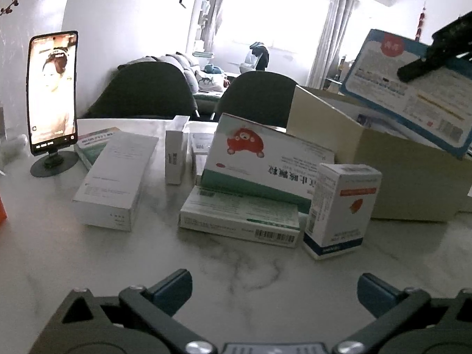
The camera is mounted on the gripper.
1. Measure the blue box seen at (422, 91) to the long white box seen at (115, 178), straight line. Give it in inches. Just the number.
13.1
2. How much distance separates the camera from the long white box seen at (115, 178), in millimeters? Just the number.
221
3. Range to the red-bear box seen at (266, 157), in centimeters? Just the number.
26.2
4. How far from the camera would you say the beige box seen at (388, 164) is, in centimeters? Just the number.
28.0
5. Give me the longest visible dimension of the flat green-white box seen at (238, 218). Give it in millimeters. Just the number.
112
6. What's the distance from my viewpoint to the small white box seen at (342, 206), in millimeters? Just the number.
218
